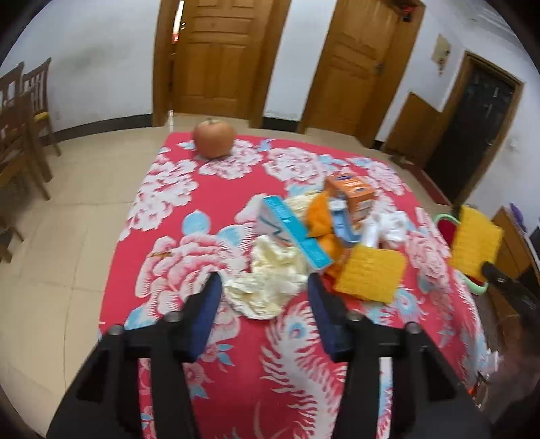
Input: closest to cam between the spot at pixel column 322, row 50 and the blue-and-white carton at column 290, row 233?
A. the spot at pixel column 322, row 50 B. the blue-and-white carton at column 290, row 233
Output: B
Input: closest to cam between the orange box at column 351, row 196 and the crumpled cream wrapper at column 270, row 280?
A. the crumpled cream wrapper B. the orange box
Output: A
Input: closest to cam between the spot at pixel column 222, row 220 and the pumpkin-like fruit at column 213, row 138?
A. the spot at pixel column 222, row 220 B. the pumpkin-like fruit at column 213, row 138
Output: A
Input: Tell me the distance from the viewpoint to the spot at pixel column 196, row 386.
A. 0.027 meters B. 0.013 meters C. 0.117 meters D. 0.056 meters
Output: C
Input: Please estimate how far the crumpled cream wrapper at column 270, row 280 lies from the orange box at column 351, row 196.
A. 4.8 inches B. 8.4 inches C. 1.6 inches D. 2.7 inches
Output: A
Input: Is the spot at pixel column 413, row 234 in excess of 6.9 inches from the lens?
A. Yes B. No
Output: A
